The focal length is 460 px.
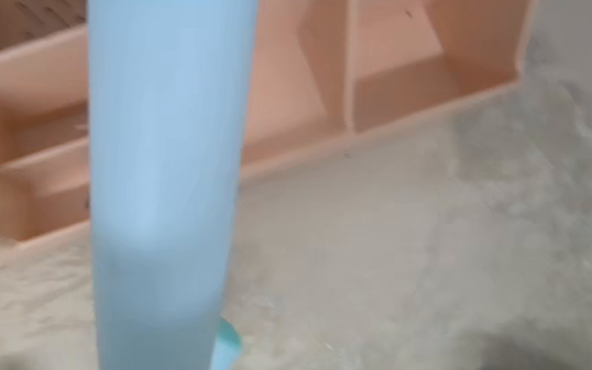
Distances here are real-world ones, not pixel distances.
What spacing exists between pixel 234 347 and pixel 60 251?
10.7 cm

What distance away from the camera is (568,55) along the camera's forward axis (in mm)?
325

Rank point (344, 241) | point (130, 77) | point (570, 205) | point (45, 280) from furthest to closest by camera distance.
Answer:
1. point (570, 205)
2. point (344, 241)
3. point (45, 280)
4. point (130, 77)

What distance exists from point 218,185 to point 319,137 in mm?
174

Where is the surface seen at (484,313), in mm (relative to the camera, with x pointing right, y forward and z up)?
(91, 285, -62)

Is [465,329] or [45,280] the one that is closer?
[45,280]

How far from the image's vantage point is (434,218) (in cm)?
28.8

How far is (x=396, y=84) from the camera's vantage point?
0.942 ft

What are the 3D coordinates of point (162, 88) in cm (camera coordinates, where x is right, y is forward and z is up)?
(-1.6, 5.3, 1.1)

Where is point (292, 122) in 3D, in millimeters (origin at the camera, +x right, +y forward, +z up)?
(-4, 240, 29)

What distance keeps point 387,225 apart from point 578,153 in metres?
0.113

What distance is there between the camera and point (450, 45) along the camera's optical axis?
29.1 cm

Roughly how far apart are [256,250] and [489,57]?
0.147 meters

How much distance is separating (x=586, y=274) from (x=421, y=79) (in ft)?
0.415

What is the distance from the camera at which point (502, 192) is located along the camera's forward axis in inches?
11.81

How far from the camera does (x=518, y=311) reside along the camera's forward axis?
290 mm

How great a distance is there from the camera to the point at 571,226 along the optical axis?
0.306 m

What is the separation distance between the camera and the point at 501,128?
30.7 cm

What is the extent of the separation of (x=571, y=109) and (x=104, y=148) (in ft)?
1.033

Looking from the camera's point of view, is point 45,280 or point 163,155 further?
point 45,280

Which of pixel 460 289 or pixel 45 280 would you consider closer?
pixel 45 280

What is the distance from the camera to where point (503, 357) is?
0.930 ft

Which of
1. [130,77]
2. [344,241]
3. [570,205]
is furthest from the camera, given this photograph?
[570,205]
